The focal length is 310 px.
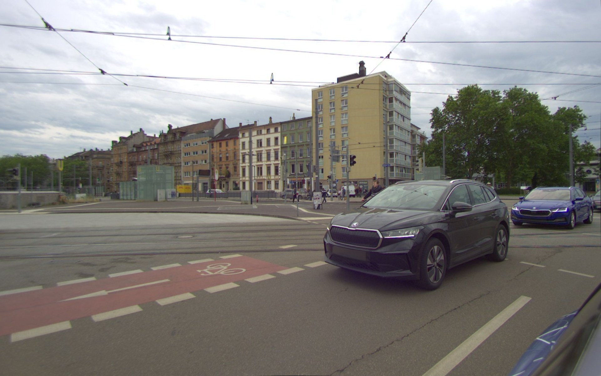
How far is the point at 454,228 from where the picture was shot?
15.9 feet

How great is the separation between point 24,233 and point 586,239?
17.5m

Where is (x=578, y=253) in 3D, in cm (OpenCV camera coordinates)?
(608, 143, 671)

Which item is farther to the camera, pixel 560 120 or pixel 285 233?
pixel 560 120

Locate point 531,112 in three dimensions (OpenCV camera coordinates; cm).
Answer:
(4121, -1209, 5451)

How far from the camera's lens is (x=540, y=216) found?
35.7 feet

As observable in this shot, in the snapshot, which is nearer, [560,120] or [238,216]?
[238,216]

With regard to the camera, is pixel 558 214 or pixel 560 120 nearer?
pixel 558 214

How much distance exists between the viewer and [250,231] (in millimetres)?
10802

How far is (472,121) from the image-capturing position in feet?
198

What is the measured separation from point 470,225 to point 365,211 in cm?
181

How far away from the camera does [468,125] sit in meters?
56.2

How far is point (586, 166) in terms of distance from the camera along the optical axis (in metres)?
62.7

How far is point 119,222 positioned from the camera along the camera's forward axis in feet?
45.4

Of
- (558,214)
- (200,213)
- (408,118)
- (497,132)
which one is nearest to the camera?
(558,214)

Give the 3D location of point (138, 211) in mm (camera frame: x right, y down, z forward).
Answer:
(-11759, 1921, 23062)

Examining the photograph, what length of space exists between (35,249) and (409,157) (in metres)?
69.9

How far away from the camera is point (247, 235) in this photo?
983cm

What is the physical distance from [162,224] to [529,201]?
14.3 meters

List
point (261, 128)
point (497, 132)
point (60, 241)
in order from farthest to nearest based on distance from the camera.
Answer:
point (261, 128)
point (497, 132)
point (60, 241)

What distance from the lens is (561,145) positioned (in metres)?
59.3

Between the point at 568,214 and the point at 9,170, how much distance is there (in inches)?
1270

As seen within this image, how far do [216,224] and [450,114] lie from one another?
63160 millimetres
